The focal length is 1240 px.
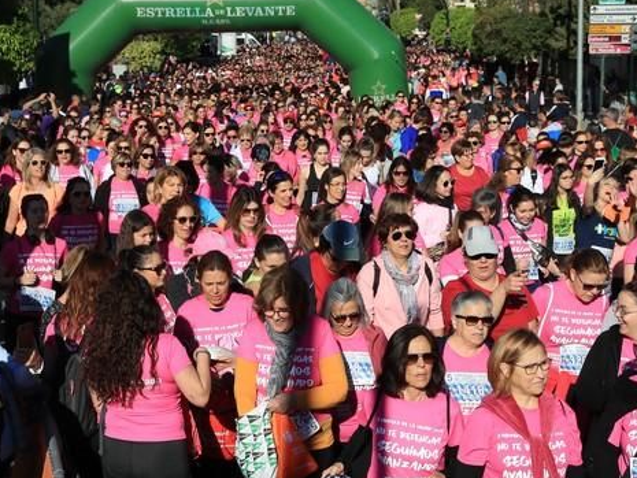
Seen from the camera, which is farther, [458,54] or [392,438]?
[458,54]

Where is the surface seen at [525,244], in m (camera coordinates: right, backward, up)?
(1.41, -8.51, -0.04)

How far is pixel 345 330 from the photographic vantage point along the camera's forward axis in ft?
18.5

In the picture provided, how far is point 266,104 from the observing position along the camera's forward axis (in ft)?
74.0

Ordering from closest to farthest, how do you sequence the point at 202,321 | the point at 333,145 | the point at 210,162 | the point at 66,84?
1. the point at 202,321
2. the point at 210,162
3. the point at 333,145
4. the point at 66,84

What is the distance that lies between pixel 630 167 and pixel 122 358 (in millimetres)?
5921

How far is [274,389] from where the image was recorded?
5307 millimetres

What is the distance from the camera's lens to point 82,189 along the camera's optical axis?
9171mm

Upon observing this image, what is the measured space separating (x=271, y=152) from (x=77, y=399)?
875cm

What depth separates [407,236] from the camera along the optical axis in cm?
685

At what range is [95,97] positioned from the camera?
96.7 ft

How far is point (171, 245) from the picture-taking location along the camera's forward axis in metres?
7.96

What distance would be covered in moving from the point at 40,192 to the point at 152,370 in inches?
187

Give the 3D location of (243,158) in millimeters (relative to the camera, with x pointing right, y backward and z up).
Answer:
(-899, -14817, 964)

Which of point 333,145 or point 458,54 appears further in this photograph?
point 458,54

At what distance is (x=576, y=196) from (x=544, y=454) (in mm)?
5805

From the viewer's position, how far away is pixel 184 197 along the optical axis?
8201 millimetres

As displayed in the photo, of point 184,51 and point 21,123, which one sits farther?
point 184,51

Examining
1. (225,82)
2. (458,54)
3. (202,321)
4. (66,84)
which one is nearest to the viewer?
(202,321)

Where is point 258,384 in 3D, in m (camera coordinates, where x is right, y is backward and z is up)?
(-0.26, -5.37, -0.63)

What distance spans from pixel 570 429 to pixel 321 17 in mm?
24540

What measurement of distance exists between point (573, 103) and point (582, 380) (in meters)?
39.5

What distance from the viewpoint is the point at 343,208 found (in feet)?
29.8
